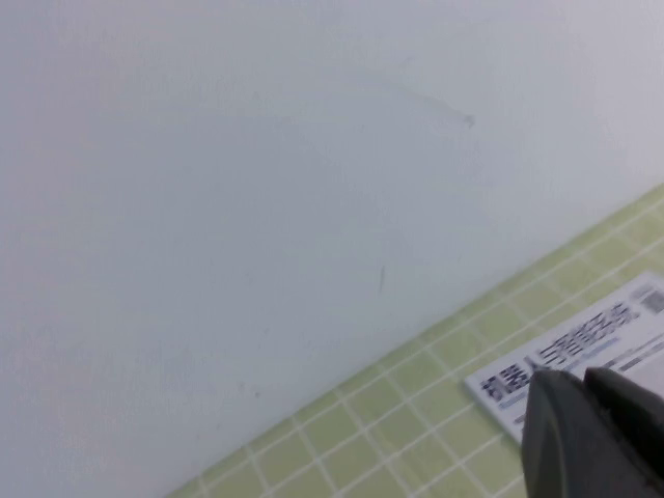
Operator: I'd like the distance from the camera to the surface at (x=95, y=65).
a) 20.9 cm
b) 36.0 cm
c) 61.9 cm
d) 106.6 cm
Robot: b
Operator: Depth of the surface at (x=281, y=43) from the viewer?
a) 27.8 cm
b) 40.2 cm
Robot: b
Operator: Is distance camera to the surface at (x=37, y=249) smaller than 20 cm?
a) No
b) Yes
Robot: a
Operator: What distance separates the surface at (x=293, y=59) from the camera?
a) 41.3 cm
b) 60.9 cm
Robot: a
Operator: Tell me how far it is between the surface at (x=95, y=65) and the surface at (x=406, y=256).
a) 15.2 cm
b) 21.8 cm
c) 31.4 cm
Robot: c
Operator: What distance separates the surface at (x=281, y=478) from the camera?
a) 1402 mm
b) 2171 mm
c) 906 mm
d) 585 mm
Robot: d
